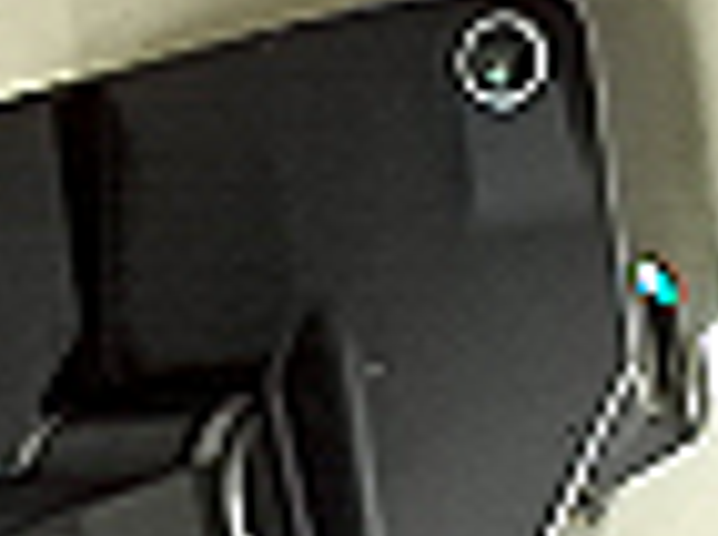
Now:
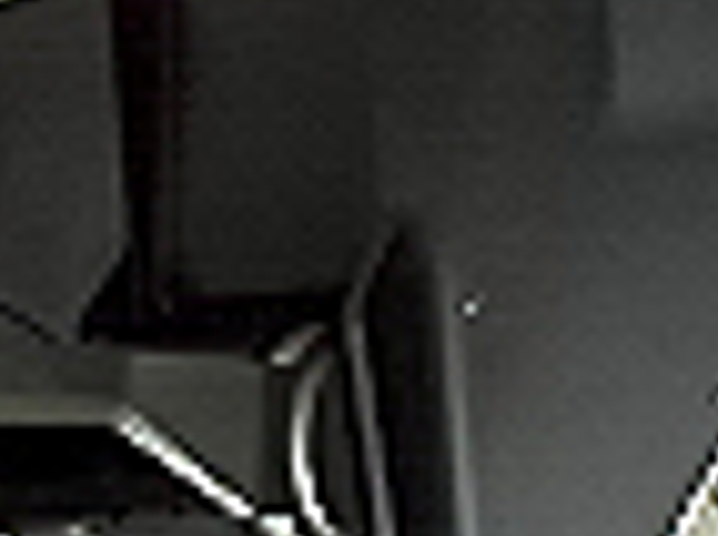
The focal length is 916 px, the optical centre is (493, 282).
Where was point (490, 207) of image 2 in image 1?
[381, 292]
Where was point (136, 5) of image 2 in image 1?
[76, 122]
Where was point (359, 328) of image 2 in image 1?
[279, 397]
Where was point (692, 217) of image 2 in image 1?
[538, 296]
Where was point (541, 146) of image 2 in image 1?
[418, 242]
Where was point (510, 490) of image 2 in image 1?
[409, 521]
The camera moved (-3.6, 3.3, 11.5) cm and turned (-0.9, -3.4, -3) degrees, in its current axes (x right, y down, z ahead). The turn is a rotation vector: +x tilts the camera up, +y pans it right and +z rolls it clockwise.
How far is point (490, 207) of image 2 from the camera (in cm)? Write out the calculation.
Match in image 1: (381, 292)
Lens distortion: small
With the camera's turn undone = (381, 292) rotated by (0.9, 3.4, 3) degrees = (436, 273)
Parallax in y = 273 - 207 = 66 px
Pixels from centre = 273 - 282 = -9 px
Depth = (focal length × move down - pixels from centre × move ahead) / parallax = (916 × 3.3 - (-9) × 11.5) / 66 = (3022.8 - (-103.5)) / 66 = 3126.3 / 66 = 47.4 cm
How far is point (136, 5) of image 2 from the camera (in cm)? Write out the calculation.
Match in image 1: (76, 122)
Lens distortion: small
With the camera's turn undone = (76, 122) rotated by (0.9, 3.4, 3) degrees = (148, 91)
Parallax in y = 91 - 5 = 86 px
Pixels from centre = 91 - 282 = -191 px
Depth = (focal length × move down - pixels from centre × move ahead) / parallax = (916 × 3.3 - (-191) × 11.5) / 86 = (3022.8 - (-2196.5)) / 86 = 5219.3 / 86 = 60.7 cm
